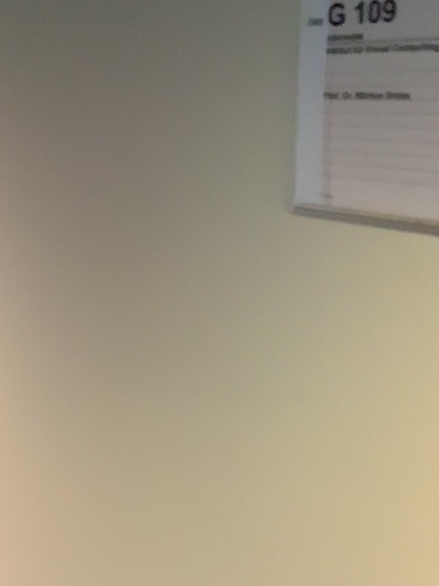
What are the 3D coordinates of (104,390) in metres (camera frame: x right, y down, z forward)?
(-0.16, 0.14, 1.08)

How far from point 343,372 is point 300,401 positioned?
0.07 meters

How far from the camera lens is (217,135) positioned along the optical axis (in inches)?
33.2

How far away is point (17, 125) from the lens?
111 centimetres

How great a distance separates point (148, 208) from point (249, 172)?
175mm

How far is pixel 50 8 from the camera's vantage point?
1.01 metres

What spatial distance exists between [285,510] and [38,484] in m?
0.53

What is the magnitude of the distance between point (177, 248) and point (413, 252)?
32 cm

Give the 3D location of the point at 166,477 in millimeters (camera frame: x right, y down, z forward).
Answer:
(-70, 242, 1014)

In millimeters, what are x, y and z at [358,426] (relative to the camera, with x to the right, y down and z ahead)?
(141, 136, 783)

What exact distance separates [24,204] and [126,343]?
0.28 metres

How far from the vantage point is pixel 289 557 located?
0.88 metres

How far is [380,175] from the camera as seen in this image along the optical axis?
0.71 m

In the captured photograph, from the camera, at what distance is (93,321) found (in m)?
1.07

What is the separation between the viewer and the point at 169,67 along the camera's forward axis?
2.86 feet

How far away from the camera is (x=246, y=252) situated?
846 mm

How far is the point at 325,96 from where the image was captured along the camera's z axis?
732 millimetres
